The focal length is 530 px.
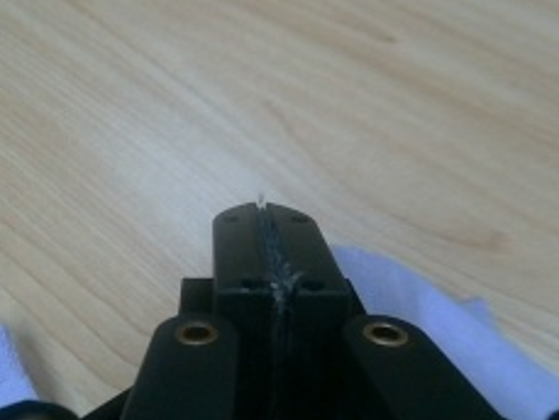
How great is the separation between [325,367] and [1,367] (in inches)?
4.27

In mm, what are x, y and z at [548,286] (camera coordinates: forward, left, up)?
(184, -86, -25)

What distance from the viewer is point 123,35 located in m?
0.225

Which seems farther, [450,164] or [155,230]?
[450,164]

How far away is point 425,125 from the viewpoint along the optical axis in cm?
21.2

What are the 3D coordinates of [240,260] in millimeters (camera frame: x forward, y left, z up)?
(92, 7, -9)

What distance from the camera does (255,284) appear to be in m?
0.084

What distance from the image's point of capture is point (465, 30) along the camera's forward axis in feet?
0.780

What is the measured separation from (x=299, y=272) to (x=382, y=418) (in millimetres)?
29

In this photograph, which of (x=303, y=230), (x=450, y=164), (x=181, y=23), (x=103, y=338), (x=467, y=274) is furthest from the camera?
(x=181, y=23)

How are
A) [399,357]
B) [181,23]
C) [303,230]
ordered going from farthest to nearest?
1. [181,23]
2. [303,230]
3. [399,357]

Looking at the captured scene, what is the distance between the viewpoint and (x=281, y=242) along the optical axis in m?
0.097

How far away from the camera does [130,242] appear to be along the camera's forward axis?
0.180 meters

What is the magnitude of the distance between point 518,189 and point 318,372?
0.145 metres

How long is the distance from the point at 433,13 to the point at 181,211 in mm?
142

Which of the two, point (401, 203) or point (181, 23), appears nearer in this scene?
point (401, 203)

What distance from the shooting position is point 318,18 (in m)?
0.237

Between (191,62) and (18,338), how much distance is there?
128mm

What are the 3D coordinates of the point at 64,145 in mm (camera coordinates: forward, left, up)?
(197, 83, 25)

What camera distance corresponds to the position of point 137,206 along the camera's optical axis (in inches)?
7.33

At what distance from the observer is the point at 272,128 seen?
0.677ft

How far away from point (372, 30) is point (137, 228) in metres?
0.132
